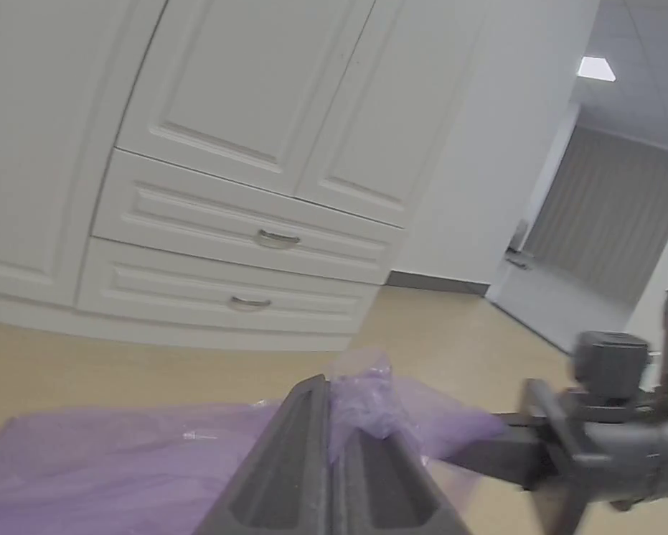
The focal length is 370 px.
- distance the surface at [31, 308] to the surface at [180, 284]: 33.6 cm
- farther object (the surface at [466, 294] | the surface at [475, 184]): the surface at [466, 294]
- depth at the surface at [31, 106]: 48.2 cm
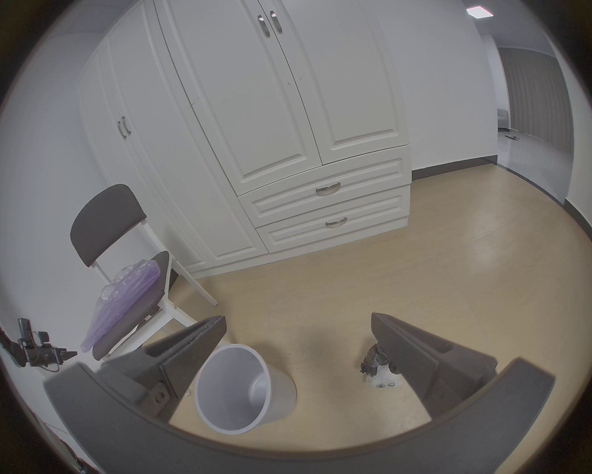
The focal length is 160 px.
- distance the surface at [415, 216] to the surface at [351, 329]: 76.0 cm
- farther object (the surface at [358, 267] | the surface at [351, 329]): the surface at [358, 267]
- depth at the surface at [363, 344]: 45.1 cm
